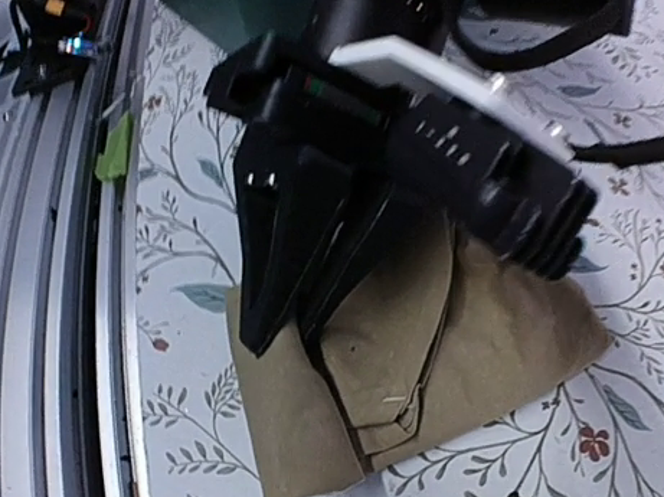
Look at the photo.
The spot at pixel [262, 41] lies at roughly 0.138 m from the camera.
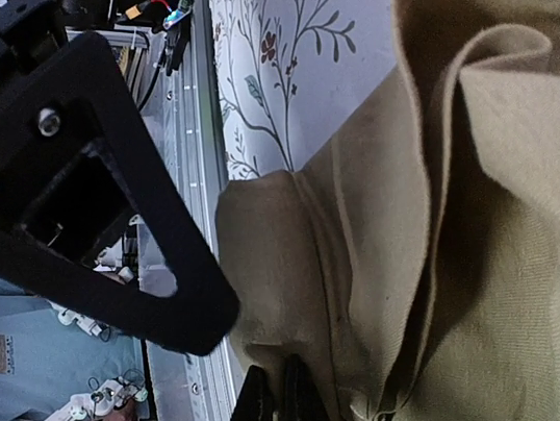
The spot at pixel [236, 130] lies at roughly 0.183 m from the camera.
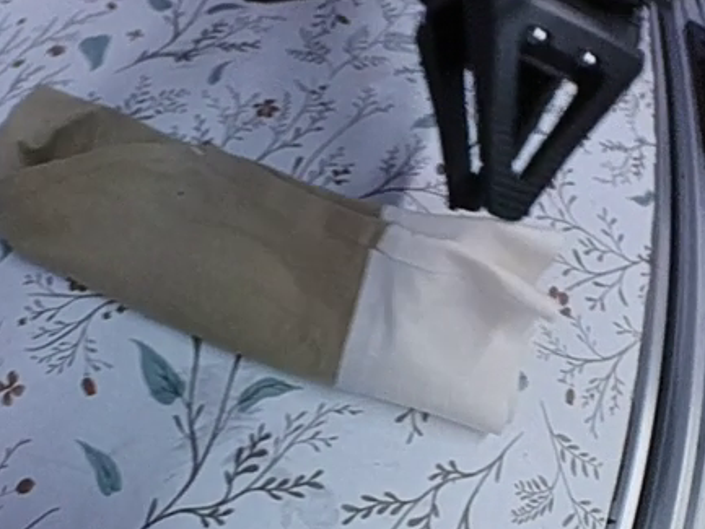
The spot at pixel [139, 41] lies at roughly 0.300 m from the camera.
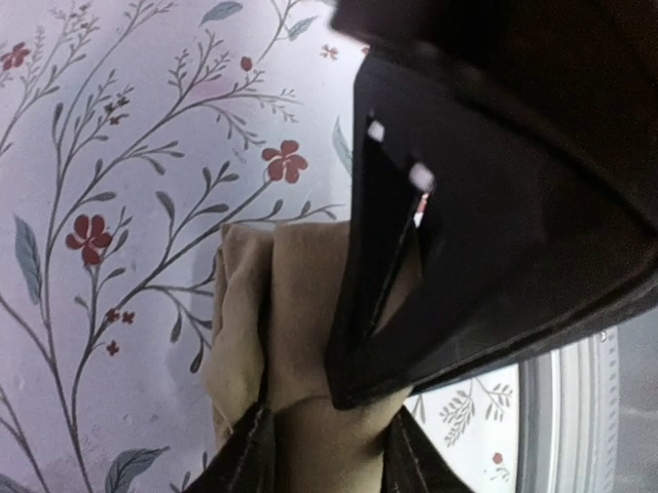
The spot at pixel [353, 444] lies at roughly 0.080 m from the camera.
